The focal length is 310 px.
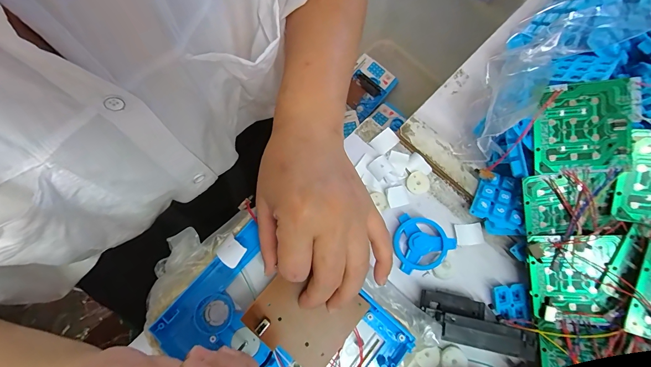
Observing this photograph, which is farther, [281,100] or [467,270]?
[467,270]

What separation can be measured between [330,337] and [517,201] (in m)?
0.208

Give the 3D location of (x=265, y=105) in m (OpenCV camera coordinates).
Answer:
(-0.068, -0.088, 0.351)

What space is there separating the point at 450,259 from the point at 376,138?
5.64 inches

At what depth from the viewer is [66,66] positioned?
0.166 metres

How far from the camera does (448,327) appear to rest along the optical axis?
0.256 meters

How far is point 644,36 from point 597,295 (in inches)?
9.03

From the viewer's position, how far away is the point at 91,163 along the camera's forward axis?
7.92 inches

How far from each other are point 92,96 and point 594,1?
424 mm

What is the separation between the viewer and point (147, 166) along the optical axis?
0.741 ft

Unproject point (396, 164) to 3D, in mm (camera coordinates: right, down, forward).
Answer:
(74, -20, 328)

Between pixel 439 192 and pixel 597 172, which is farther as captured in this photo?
pixel 439 192

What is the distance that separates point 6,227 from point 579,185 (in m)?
0.405

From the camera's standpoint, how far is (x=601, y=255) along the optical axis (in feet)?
0.845

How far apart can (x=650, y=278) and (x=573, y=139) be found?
0.380 feet

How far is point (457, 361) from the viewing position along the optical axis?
273 millimetres

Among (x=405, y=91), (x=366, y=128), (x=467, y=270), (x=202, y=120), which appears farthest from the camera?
(x=405, y=91)

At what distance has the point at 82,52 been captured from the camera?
0.178m

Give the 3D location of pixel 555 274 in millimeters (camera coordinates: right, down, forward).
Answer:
(196, 77, 267)

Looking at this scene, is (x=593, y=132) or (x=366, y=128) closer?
(x=593, y=132)

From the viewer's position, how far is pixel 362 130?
34.3 centimetres

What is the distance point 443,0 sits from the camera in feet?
3.540

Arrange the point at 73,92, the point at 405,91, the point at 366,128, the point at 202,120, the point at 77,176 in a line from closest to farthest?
the point at 73,92 → the point at 77,176 → the point at 202,120 → the point at 366,128 → the point at 405,91
